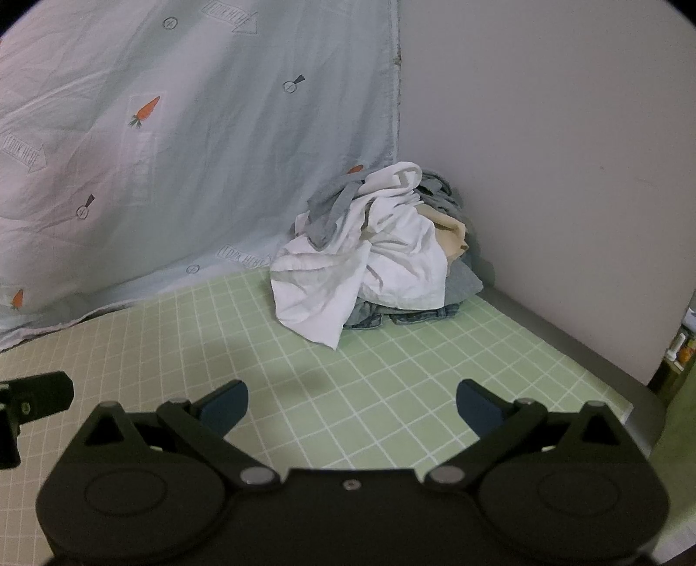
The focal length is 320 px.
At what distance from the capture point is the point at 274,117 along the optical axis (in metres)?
0.59

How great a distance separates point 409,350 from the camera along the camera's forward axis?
0.47 metres

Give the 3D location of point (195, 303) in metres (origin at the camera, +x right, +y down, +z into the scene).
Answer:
(-0.318, 0.010, 0.587)

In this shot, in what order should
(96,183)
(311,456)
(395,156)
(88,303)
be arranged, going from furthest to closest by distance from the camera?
(395,156) > (88,303) > (96,183) > (311,456)

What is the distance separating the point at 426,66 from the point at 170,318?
76.4cm

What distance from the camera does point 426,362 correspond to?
1.455ft

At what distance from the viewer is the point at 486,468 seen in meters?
0.06

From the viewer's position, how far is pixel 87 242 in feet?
1.55

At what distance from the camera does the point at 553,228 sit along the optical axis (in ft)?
1.50

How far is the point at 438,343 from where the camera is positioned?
478 millimetres

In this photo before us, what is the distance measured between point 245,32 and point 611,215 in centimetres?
72.5

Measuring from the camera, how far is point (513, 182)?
1.655ft

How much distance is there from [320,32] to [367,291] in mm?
579

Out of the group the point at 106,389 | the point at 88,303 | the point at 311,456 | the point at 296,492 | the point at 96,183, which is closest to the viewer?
the point at 296,492

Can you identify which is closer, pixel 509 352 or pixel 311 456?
pixel 311 456

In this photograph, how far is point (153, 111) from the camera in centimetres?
44.2

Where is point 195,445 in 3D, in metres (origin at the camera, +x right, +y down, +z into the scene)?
(-0.036, 0.033, 0.061)

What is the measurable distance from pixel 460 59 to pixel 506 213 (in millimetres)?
335

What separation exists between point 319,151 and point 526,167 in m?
0.45

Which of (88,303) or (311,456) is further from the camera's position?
(88,303)

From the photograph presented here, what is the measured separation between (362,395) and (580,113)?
0.52 meters

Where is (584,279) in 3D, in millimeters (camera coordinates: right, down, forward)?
(369, -31, 425)

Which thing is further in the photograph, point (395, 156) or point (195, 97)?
point (395, 156)
